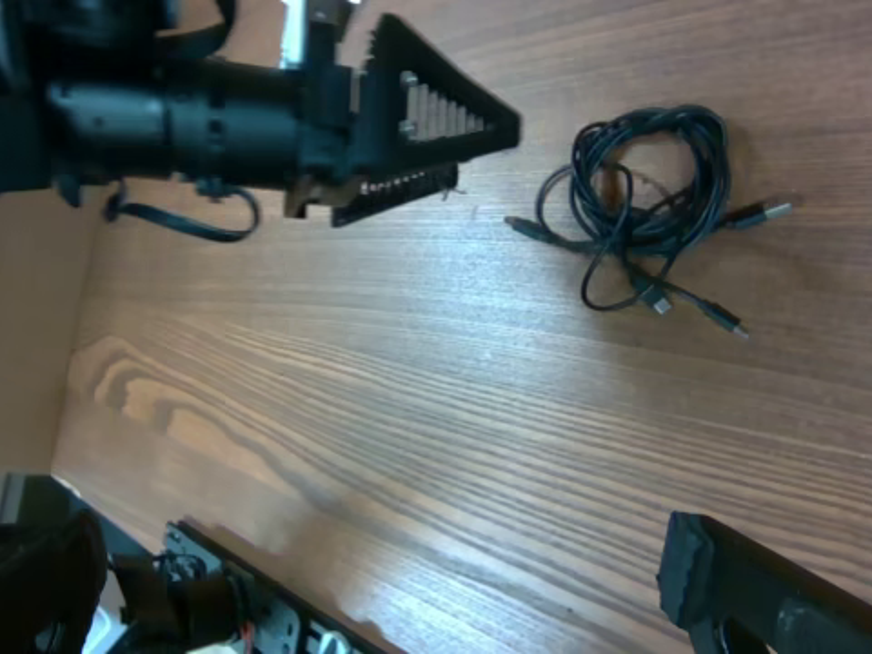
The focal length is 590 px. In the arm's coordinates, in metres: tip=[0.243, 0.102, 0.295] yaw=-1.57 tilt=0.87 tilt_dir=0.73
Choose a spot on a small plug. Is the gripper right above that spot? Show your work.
Small plug: pixel (729, 320)
Where the gripper would land: (730, 466)
Error right in the image ≈ 0.012 m
Error up in the image ≈ 0.076 m
Image right, in the arm's axes = (cos(yaw), sin(yaw)) = (cos(-1.57), sin(-1.57)) = (0.001, -1.000)
Image up, in the arm's axes = (-sin(yaw), cos(yaw)) = (1.000, 0.001)
Move = error right × image right + error up × image up = 0.012 × (0.001, -1.000) + 0.076 × (1.000, 0.001) = (0.076, -0.012) m
Target = tip + move = (0.243, 0.102) + (0.076, -0.012) = (0.319, 0.090) m
Length of the move = √(0.076² + (-0.012)²) = 0.077 m
Lined up (within 0.02 m)? 0.077 ≥ 0.02, so no
